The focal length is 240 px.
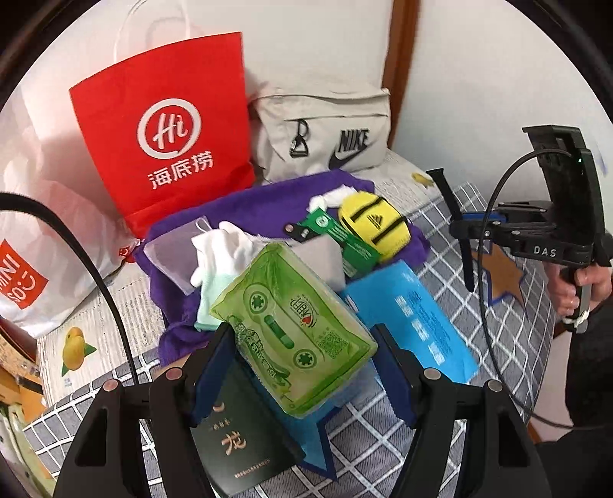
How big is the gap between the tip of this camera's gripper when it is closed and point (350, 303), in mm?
101

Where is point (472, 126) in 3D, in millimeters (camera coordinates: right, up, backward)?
(458, 375, -422)

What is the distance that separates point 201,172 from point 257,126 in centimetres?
12.5

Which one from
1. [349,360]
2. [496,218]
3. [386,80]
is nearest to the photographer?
[349,360]

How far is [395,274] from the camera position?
234 mm

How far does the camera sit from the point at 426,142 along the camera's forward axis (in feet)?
1.886

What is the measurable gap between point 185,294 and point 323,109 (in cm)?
35.4

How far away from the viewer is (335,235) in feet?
1.058

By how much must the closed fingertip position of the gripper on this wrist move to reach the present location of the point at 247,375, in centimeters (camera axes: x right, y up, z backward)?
(-4.3, -5.2, -3.9)

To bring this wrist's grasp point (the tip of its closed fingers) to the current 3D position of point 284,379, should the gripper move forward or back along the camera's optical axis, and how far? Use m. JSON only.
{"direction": "back", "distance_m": 0.034}

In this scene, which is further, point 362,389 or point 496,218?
point 362,389

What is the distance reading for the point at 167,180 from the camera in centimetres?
27.6

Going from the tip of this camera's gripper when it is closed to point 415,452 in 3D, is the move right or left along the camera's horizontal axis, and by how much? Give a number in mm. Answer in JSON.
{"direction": "right", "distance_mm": 30}

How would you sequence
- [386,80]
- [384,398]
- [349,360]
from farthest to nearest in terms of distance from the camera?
[386,80], [384,398], [349,360]

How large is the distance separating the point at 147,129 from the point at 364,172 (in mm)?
411

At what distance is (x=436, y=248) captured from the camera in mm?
336

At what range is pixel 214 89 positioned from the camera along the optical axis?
220 mm

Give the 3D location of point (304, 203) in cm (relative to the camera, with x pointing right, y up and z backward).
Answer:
(0.3, 9.8, -36.3)

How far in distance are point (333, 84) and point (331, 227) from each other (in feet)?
0.988

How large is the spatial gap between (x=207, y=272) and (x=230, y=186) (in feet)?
0.581

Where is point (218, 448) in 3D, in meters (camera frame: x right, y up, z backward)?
(-0.062, -0.134, -0.126)

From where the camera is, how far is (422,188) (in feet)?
1.447

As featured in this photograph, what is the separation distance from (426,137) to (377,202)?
0.465 meters

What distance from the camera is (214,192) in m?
0.336

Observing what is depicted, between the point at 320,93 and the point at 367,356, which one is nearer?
the point at 367,356

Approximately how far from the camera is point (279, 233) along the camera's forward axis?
328 mm
